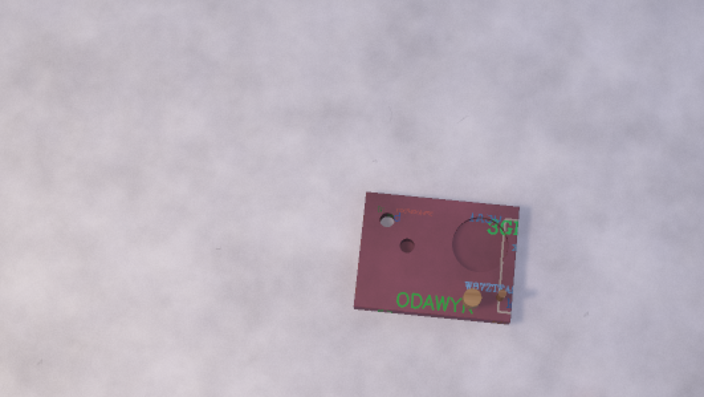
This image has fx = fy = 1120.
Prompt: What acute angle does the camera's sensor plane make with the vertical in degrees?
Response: 77°

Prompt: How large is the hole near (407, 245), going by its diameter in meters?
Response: 0.010 m

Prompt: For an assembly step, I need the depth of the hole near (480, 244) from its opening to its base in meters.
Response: 0.005 m

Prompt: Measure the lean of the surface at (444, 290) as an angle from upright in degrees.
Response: 90°

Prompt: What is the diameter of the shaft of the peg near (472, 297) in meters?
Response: 0.012 m

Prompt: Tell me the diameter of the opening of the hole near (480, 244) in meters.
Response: 0.037 m

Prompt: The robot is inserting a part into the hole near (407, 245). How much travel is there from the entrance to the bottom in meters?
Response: 0.009 m

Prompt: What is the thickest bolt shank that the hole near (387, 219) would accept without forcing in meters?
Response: 0.010 m

